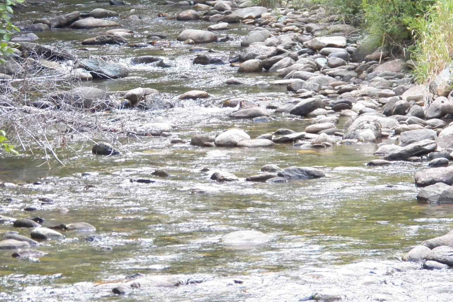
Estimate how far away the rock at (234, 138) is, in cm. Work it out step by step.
Opposite edges: (215, 145), (244, 131)
Physical span ≈ 24.1 cm
Span in pixels = √((244 − 215)² + (145 − 131)²) = 32 px
Focal length ≈ 3040 px
Depth = focal length × physical span ÷ span in pixels = 3040 × 24.1 ÷ 32 = 2289.5 cm
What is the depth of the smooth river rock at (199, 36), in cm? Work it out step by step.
Opposite edges: (178, 35), (217, 37)
Physical span ≈ 35.5 cm
Span in pixels = √((217 − 178)² + (37 − 35)²) = 39 px
Depth = focal length × physical span ÷ span in pixels = 3040 × 35.5 ÷ 39 = 2767.2 cm
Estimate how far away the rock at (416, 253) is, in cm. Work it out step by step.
Opposite edges: (401, 259), (431, 250)
Physical span ≈ 19.6 cm
Span in pixels = √((431 − 401)² + (259 − 250)²) = 31 px
Depth = focal length × physical span ÷ span in pixels = 3040 × 19.6 ÷ 31 = 1922.1 cm
